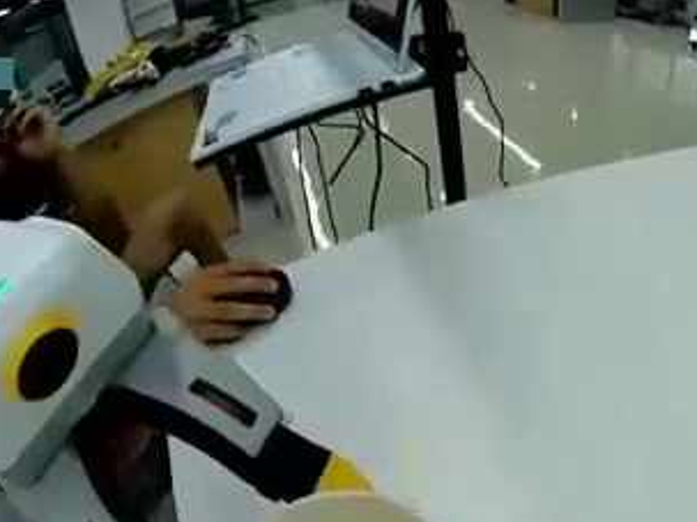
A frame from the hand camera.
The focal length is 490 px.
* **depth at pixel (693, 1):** 362 cm.
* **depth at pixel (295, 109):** 51 cm.
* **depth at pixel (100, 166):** 158 cm.
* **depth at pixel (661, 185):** 53 cm.
